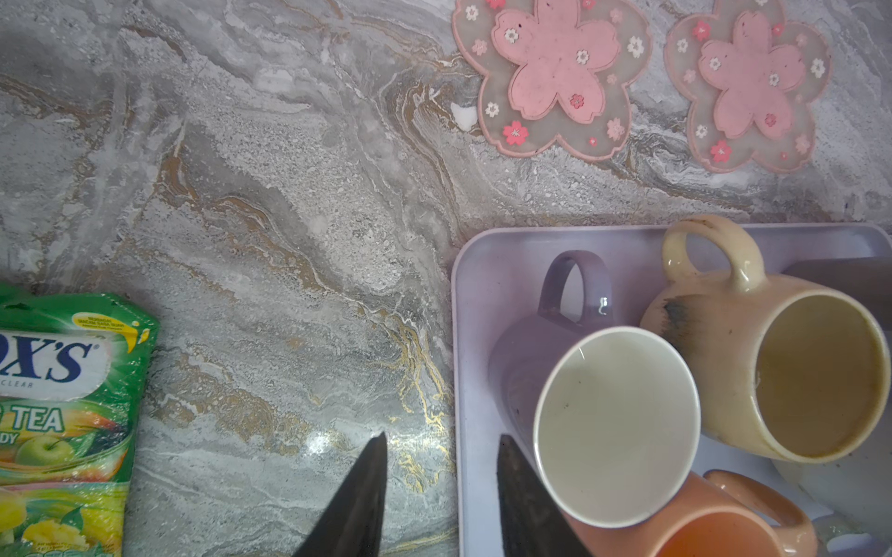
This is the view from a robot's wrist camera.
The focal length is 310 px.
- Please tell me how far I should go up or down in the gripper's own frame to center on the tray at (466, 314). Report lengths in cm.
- It's 3.6 cm down in the gripper's frame.
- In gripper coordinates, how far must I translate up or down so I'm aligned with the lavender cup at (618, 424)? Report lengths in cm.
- Shift 7.3 cm down.
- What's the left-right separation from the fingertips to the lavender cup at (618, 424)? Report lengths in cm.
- Looks like 10.8 cm to the right.
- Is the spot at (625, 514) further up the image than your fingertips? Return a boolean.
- False.
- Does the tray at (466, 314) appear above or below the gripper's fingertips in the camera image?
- The tray at (466, 314) appears above the gripper's fingertips in the camera image.
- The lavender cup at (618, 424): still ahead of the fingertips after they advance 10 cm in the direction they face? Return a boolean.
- false
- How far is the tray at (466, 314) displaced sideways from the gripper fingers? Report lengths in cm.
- From here, 1.9 cm to the right.
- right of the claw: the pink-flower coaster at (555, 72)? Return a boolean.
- true
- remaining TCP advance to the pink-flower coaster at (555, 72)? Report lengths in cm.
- Roughly 20.9 cm ahead of the tips.
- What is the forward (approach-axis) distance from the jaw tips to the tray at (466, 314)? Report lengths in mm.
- Approx. 125 mm.
